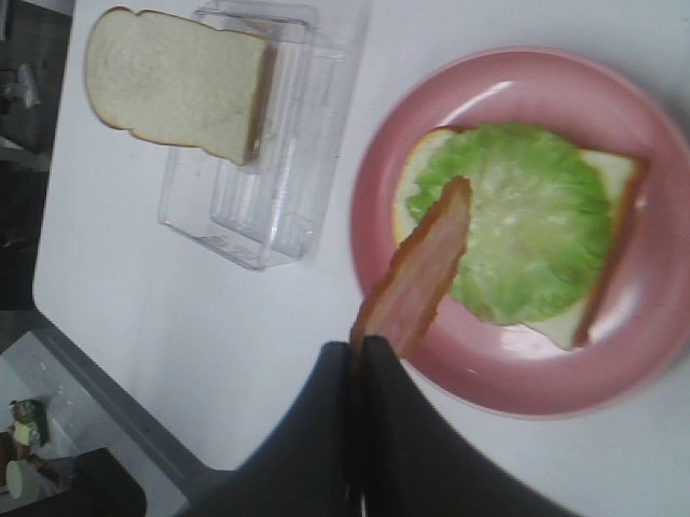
How far from the camera would you say the lettuce at (528, 221) is?
29.7 cm
closer one? the spot at pixel (114, 438) / the spot at pixel (593, 255)
the spot at pixel (593, 255)
What's the camera's distance to the spot at pixel (423, 134)?
35.8 cm
How far does the spot at pixel (494, 72) lie from the point of view of this shot?
32.6 cm
depth from camera for the spot at pixel (66, 420)
116.9 cm
